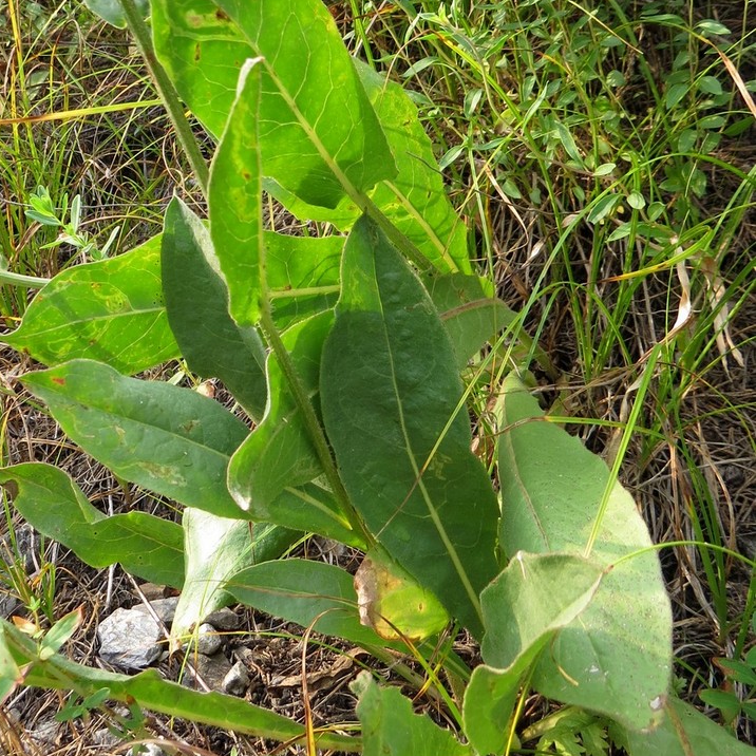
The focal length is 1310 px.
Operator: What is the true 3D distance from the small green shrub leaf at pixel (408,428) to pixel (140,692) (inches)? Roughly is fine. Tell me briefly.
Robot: About 4 in.
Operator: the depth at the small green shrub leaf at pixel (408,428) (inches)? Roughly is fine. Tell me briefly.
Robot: 15 in from the camera.
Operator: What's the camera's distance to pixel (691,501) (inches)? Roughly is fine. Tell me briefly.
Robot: Depth: 17 in.
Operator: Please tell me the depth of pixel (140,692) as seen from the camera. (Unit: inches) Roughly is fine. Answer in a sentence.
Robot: I'd say 15 in.
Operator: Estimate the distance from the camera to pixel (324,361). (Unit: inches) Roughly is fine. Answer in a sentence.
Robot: I'd estimate 15 in.
